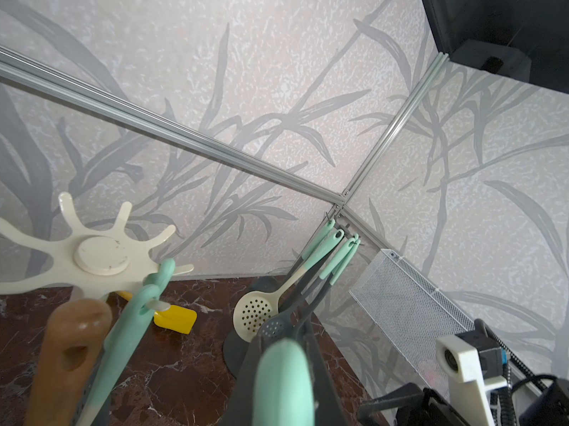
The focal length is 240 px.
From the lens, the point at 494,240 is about 64.5 cm away.
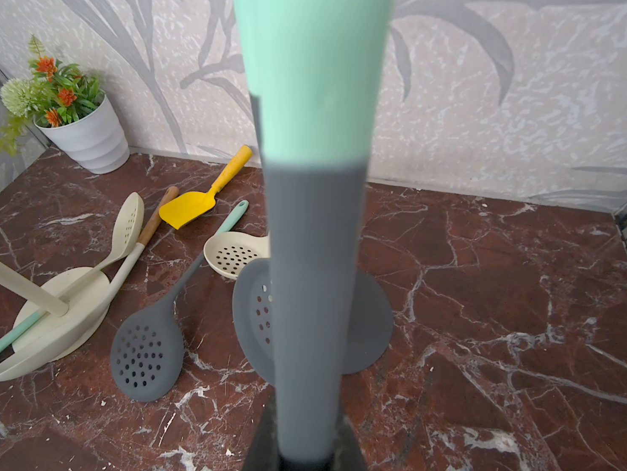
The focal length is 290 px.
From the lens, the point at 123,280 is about 42.5 cm away.
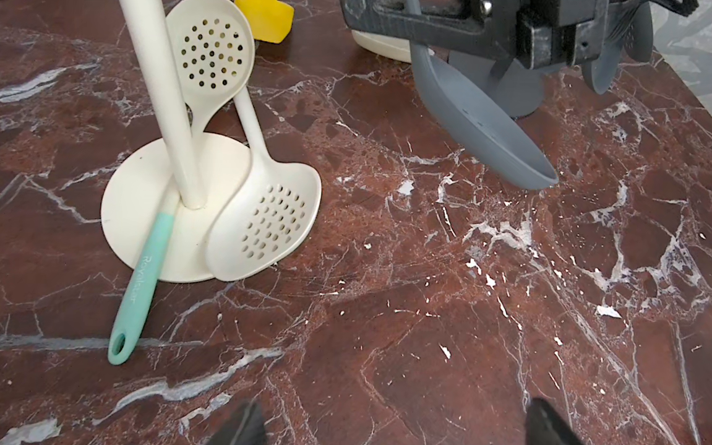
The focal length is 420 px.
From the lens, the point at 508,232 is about 43.6 cm away.
